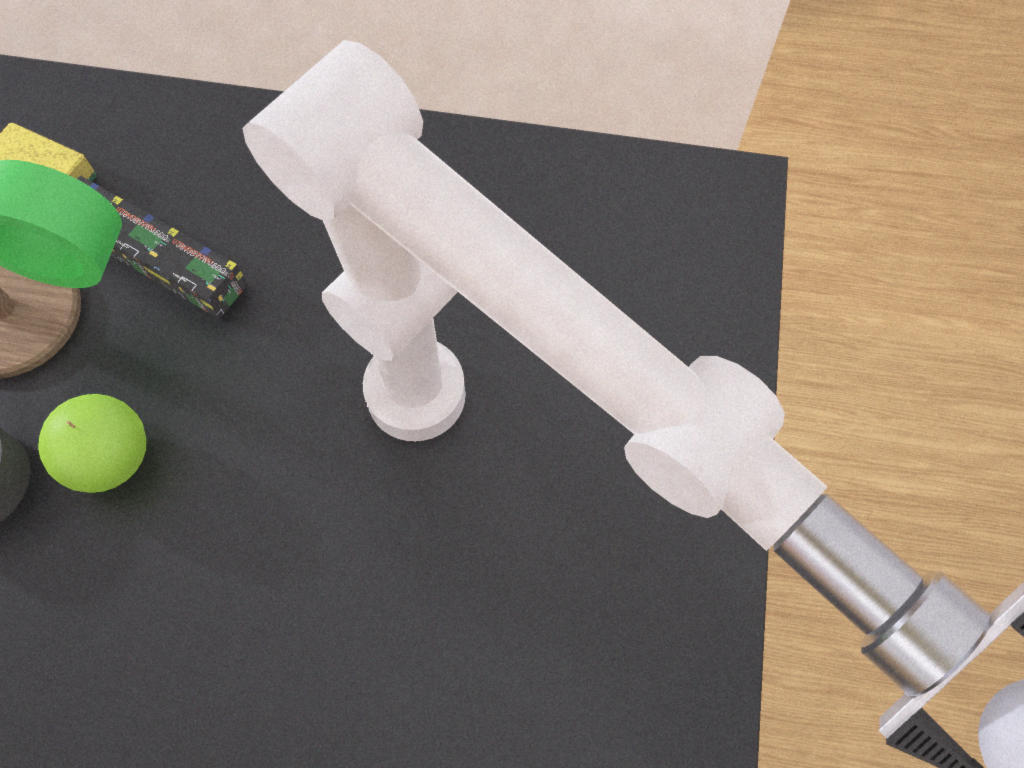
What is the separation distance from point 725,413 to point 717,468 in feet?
0.104

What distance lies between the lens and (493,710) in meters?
0.702

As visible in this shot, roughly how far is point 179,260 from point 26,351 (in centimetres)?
15.4

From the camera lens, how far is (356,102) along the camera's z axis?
47.1 centimetres

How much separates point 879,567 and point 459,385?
1.253 feet

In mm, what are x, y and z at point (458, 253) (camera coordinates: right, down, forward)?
(-29, -70, 493)

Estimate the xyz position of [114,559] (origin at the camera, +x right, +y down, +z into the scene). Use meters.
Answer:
(-0.322, 0.142, 0.748)

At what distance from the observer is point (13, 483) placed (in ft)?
2.468

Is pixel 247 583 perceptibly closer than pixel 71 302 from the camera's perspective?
Yes

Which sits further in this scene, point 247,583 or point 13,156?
point 13,156

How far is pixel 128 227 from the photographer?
833mm

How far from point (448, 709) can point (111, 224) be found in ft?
1.499

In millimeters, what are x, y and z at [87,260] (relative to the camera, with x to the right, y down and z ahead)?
(-324, -94, 706)

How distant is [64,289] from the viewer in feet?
2.733

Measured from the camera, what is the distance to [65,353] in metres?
0.823

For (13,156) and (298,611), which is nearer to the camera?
(298,611)

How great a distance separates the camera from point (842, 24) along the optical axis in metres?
2.051

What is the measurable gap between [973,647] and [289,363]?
0.577 metres

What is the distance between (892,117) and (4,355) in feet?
5.813

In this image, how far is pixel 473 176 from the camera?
2.955 feet

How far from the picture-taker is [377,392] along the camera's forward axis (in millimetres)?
770
